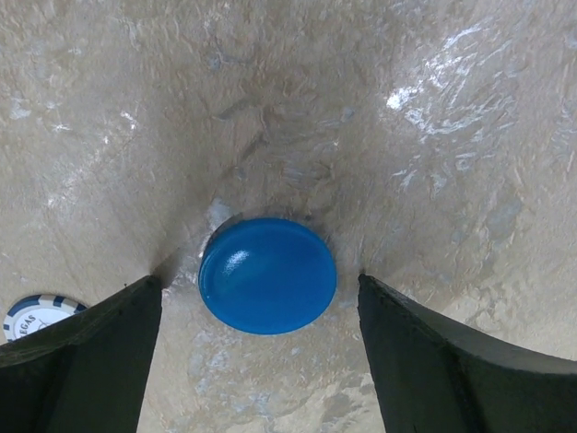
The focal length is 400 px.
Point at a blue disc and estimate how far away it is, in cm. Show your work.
Pixel: (267, 275)
Endpoints: (198, 276), (336, 276)
Size in the image = 336 - 198 = 138 px
Real size ≈ 4.9 cm
Distance from the camera = focal length * real size / size in the image = 400 * 4.9 / 138 = 14.2 cm
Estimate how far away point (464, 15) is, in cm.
10.7
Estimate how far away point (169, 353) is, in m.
0.170
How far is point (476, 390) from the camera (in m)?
0.068
